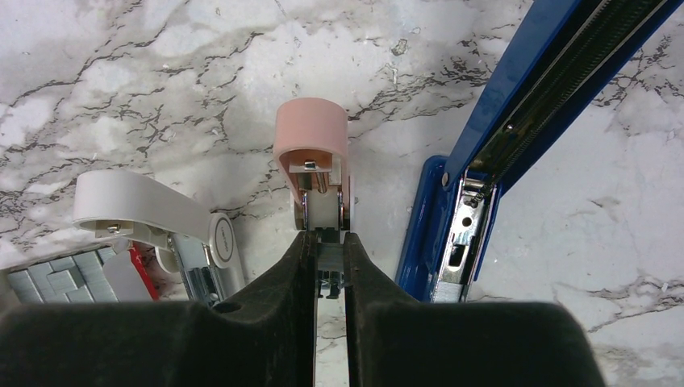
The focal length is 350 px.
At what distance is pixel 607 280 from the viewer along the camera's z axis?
0.592 feet

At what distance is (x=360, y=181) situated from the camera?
0.554 feet

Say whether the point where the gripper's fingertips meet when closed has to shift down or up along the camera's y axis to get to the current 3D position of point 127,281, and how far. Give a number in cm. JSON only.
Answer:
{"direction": "down", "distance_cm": 2.2}

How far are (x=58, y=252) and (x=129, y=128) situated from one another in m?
0.08

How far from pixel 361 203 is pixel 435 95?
2.38 inches

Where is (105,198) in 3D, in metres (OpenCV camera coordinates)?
(-0.070, 0.001, 0.102)

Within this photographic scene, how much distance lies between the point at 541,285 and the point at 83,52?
0.25 m

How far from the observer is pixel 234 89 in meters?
0.16

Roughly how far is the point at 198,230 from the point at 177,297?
2.60 inches

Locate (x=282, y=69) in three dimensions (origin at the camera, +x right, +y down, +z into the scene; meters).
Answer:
(-0.027, -0.056, 0.156)

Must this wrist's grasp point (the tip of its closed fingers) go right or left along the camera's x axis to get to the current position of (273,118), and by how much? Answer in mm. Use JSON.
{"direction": "left", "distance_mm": 28}

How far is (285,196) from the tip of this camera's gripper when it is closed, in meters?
0.04

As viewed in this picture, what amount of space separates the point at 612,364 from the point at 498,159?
0.16 meters

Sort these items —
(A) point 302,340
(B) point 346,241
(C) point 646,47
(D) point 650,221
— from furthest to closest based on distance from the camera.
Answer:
1. (D) point 650,221
2. (C) point 646,47
3. (B) point 346,241
4. (A) point 302,340

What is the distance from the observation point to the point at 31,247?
0.593 feet

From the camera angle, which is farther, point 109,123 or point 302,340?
point 109,123

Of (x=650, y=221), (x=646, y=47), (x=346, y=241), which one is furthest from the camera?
(x=650, y=221)

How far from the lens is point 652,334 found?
18.9cm

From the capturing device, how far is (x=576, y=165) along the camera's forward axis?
165 mm

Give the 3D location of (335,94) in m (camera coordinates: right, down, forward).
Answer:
(-0.004, -0.046, 0.158)

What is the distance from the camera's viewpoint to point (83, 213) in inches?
3.99

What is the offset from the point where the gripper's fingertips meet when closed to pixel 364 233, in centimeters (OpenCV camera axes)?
(1.6, 0.0, 2.6)

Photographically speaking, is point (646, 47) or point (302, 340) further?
point (646, 47)

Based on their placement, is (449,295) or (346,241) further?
(449,295)

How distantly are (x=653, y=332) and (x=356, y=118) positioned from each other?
19.8 cm

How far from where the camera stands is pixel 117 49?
15.4 centimetres

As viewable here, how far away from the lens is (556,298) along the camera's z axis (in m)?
0.18
